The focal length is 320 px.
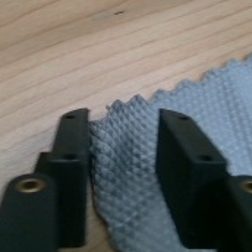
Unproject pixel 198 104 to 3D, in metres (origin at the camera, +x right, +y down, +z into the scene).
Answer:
(0.026, -0.008, 0.118)

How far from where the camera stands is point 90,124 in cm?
10.0

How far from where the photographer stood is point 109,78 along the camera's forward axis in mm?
129

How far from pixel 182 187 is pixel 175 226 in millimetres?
12

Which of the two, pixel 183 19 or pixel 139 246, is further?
pixel 183 19

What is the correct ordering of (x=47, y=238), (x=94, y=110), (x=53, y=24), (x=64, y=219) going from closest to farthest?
(x=47, y=238)
(x=64, y=219)
(x=94, y=110)
(x=53, y=24)

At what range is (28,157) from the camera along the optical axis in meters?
0.106

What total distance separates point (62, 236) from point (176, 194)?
30 mm

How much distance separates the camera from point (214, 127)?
113mm

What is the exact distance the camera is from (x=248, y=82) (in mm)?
144

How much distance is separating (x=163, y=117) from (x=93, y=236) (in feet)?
0.130

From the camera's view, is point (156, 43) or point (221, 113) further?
point (156, 43)

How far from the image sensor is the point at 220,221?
73mm

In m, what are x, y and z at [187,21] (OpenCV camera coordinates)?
(0.029, -0.051, 0.155)

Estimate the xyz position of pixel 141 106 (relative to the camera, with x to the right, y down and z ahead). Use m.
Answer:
(0.005, -0.007, 0.109)

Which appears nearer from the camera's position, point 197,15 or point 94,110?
point 94,110

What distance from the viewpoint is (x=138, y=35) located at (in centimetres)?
14.4

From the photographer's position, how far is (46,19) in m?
0.137

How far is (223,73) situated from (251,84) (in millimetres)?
13

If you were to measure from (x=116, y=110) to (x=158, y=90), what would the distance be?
0.031m

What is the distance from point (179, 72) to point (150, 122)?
0.042m

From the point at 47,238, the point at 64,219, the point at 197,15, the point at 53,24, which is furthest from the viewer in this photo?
the point at 197,15

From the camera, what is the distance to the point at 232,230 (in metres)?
0.067
